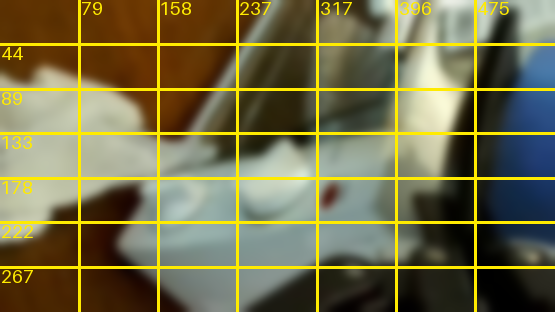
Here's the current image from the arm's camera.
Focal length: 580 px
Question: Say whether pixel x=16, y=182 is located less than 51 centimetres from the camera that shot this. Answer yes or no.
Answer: yes

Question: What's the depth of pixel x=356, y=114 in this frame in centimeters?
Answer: 29.8 centimetres

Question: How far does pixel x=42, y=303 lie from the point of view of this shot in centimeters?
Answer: 33.8 centimetres

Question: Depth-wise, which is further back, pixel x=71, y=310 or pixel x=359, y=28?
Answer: pixel x=359, y=28

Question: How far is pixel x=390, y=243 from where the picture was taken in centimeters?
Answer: 26.1 centimetres

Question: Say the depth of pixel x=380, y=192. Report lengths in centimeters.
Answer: 25.8 centimetres

